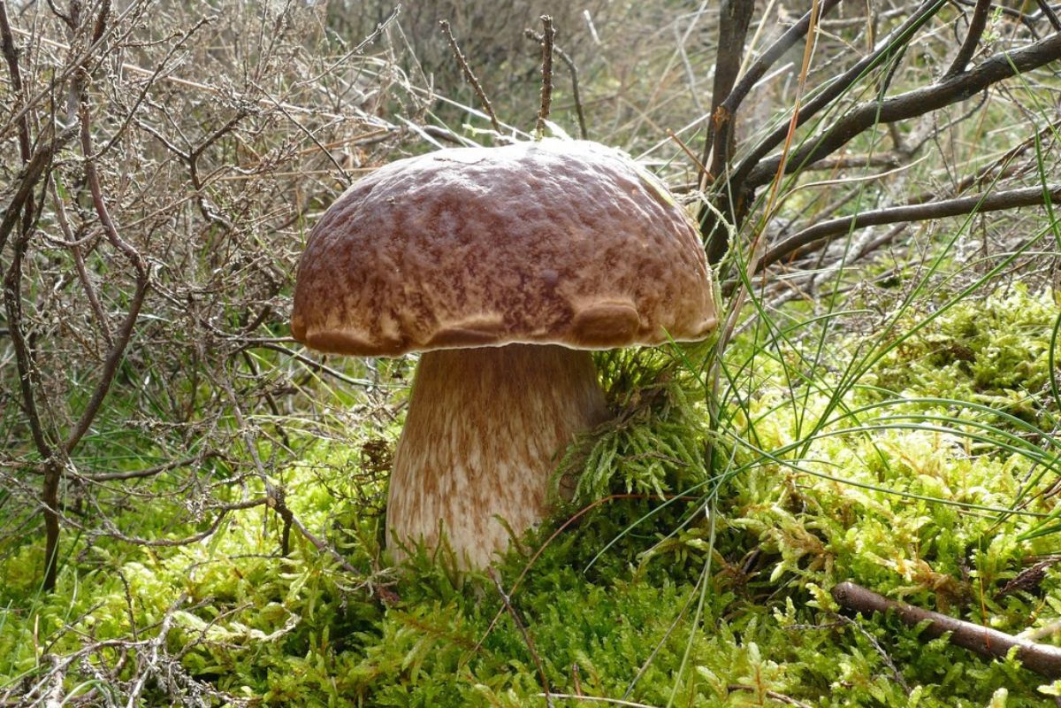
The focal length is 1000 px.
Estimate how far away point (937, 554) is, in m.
0.349
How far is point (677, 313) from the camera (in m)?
0.344
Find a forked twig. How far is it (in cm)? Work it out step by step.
Position in the image: (470, 75)
Endpoints: (440, 20), (502, 134)
Size in the image = √((502 − 440)² + (134 − 20)²) = 130 px
Physical size ≈ 6.1 cm
Distance = focal length × physical size / size in the image = 1000 × 6.1 / 130 = 46.9 cm
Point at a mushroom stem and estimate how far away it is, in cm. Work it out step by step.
Position in the image: (487, 443)
Endpoints: (398, 554), (561, 349)
Size in the image = √((561 − 398)² + (554 − 349)²) = 262 px
Physical size ≈ 10.2 cm
Distance = focal length × physical size / size in the image = 1000 × 10.2 / 262 = 38.9 cm
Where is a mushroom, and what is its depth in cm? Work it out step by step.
Position in the image: (499, 314)
Endpoints: (387, 541), (594, 145)
Size in the image = √((594 − 387)² + (541 − 145)²) = 447 px
Physical size ≈ 15.4 cm
Distance = focal length × physical size / size in the image = 1000 × 15.4 / 447 = 34.5 cm
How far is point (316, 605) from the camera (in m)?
0.393
